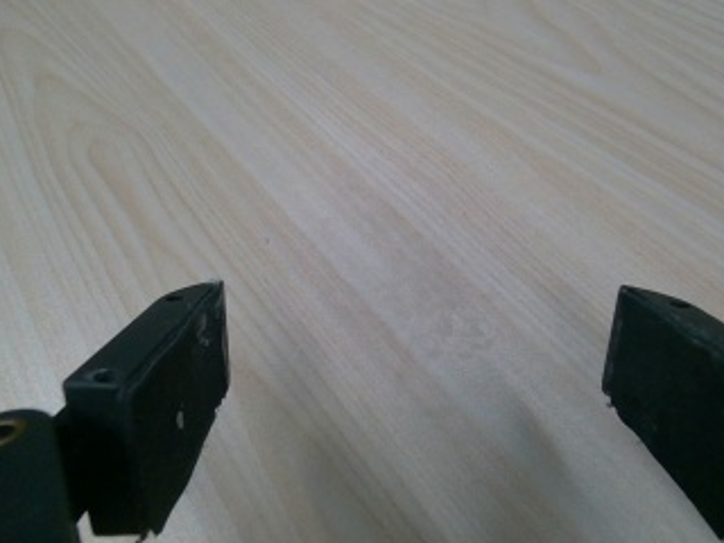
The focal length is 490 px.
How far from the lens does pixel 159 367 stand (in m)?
0.070

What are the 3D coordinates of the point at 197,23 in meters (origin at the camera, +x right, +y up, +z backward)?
(-0.072, 0.108, -0.214)

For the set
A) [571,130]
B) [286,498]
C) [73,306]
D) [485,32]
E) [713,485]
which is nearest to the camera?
[713,485]

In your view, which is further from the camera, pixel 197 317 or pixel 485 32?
pixel 485 32

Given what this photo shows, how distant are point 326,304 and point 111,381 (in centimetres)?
8.1

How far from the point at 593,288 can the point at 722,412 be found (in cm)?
7.4

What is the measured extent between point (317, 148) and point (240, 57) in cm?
6.3

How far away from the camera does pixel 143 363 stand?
2.66 inches

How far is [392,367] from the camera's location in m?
0.130

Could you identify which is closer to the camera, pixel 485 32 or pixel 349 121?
pixel 349 121

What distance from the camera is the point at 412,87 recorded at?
186 mm

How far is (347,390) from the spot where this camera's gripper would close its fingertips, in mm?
30

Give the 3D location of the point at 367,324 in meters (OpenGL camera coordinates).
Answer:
(0.002, -0.015, -0.137)

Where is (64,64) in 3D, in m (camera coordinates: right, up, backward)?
(-0.123, 0.086, -0.204)

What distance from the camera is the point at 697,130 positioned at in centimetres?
16.8

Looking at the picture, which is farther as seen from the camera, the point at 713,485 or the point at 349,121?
the point at 349,121

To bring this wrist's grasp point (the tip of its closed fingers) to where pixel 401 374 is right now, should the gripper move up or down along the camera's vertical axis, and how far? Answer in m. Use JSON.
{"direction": "down", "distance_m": 0.019}

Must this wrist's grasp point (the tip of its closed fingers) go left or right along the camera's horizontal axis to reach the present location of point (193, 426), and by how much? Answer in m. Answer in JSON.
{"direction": "left", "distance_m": 0.038}

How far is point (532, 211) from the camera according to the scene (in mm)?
154

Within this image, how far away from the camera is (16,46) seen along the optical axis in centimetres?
21.2

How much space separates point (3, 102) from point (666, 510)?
0.840 feet

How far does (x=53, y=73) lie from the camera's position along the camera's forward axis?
0.201 m

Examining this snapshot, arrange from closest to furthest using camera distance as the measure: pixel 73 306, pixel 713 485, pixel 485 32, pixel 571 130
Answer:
pixel 713 485 < pixel 73 306 < pixel 571 130 < pixel 485 32

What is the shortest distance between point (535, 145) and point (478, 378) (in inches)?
3.42

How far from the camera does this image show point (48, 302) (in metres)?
0.145

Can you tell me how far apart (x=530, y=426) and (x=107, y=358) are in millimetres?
96

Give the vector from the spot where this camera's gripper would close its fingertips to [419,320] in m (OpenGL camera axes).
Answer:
(0.006, -0.005, -0.024)
